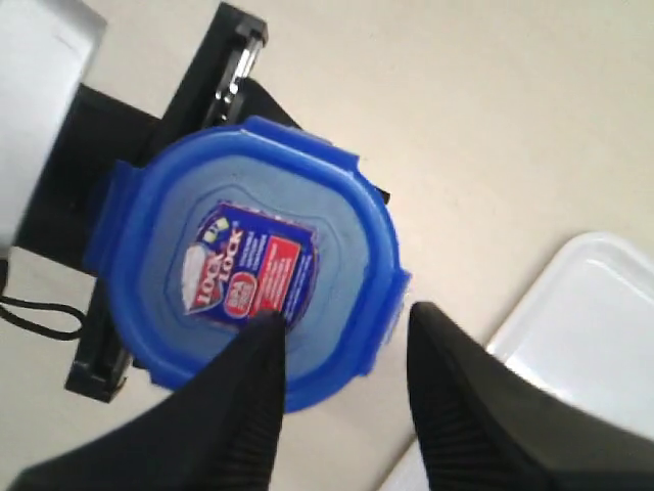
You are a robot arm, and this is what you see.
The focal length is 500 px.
The image puts the spot at (347, 138) at a depth of 376 mm.
The scene depth at the spot at (284, 190) is 128 mm.
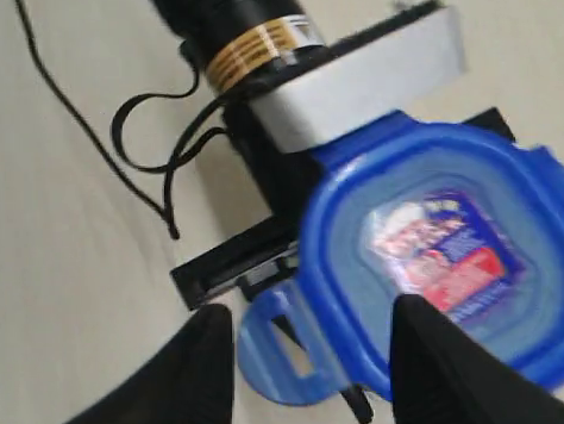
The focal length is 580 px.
The image puts the blue lid at (450, 257) at a depth of 194 mm.
The scene depth at the spot at (196, 267) is 264 mm.
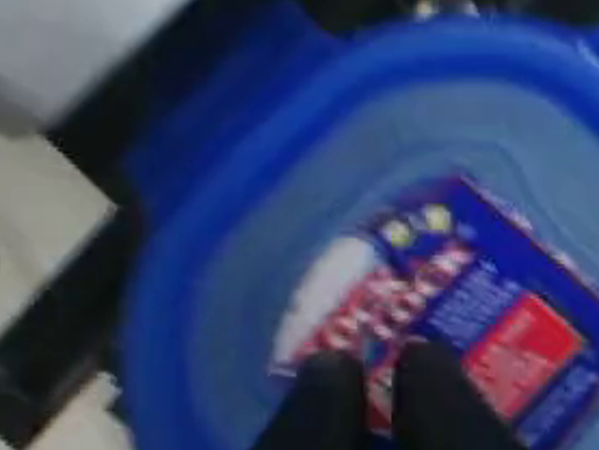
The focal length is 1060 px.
The image puts the spot at (83, 37) at a depth of 141 mm.
The scene depth at the spot at (11, 165) is 343 mm.
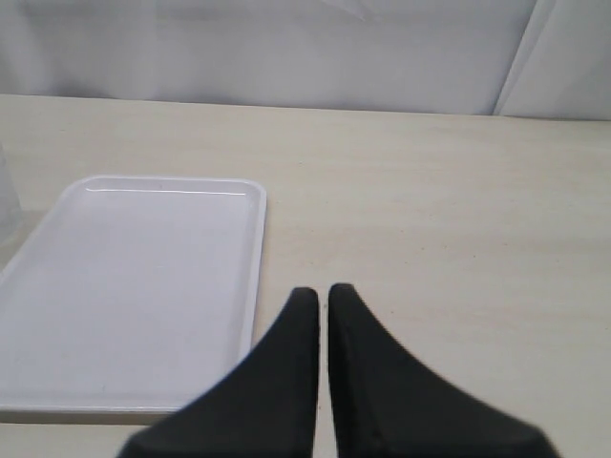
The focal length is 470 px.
The image puts the tray at (134, 296) at a depth of 381 mm.
The scene depth at the spot at (382, 377) is 73 mm.
